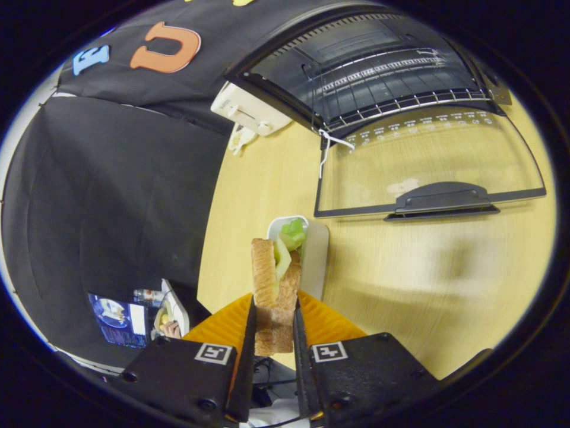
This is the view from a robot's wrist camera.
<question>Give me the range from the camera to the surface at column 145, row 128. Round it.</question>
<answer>25 inches</answer>
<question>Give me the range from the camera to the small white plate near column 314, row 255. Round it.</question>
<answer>8 inches</answer>
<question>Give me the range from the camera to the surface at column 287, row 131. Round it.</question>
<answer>15 inches</answer>
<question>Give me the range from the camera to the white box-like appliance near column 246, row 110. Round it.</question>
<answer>13 inches</answer>
